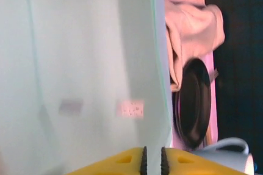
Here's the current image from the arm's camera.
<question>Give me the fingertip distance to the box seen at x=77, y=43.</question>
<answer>My estimate: 13.6 centimeters.</answer>
